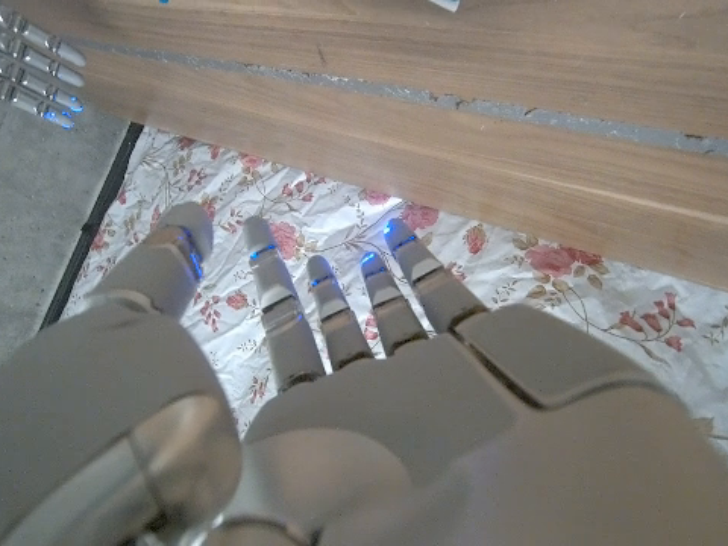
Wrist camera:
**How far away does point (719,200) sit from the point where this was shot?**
approx. 31.0 cm

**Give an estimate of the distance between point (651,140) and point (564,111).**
approx. 6.6 cm

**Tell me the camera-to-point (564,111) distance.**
approx. 28.1 cm

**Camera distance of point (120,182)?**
approx. 81.7 cm

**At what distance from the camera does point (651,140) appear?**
approx. 27.6 cm

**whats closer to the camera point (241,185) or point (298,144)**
point (298,144)

